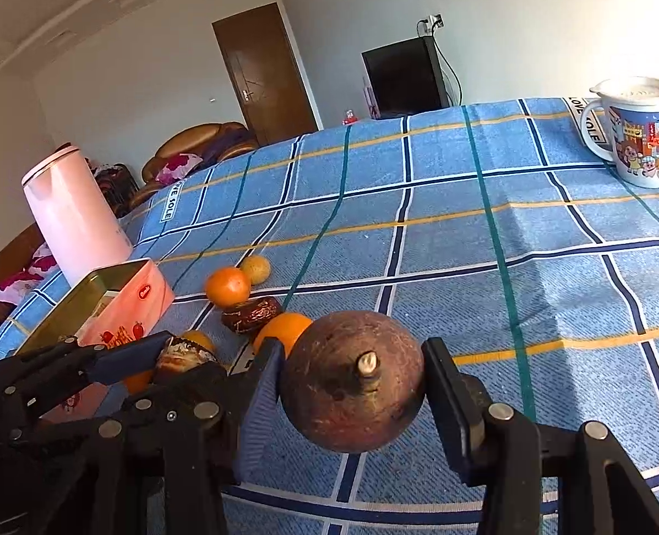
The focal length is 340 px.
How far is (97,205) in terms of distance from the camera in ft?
1.445

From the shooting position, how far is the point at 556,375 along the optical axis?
0.413 ft

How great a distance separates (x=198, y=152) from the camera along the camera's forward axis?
3446 mm

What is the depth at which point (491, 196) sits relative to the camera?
0.279m

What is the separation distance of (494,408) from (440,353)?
2.9 cm

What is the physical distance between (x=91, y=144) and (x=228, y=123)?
6.351 feet

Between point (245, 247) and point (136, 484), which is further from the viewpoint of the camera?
point (245, 247)

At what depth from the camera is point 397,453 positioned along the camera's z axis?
0.431ft

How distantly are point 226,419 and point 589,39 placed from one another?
1281 mm

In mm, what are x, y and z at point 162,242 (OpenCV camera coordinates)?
(-256, -36, 471)

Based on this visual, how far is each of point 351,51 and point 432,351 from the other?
295.1 cm

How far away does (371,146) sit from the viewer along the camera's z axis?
0.398m

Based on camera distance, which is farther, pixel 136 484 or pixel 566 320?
pixel 566 320

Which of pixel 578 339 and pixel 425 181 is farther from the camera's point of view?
pixel 425 181

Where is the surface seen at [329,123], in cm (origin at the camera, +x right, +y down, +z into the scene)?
(-1.7, -182.3, 400.8)

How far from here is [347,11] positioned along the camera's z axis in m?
2.084

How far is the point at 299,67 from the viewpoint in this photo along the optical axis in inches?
155.34

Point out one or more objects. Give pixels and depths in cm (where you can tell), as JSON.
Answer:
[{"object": "round brown fruit", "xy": [354, 391], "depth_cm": 8.9}, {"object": "printed mug", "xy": [632, 131]}, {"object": "pink kettle", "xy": [71, 214], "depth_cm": 39.9}]
